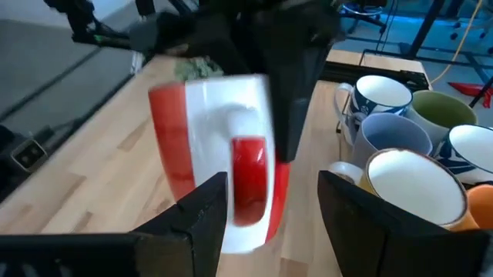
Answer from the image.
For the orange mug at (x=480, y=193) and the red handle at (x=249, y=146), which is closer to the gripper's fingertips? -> red handle
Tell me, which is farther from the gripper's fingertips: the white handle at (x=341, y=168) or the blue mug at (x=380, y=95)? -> blue mug
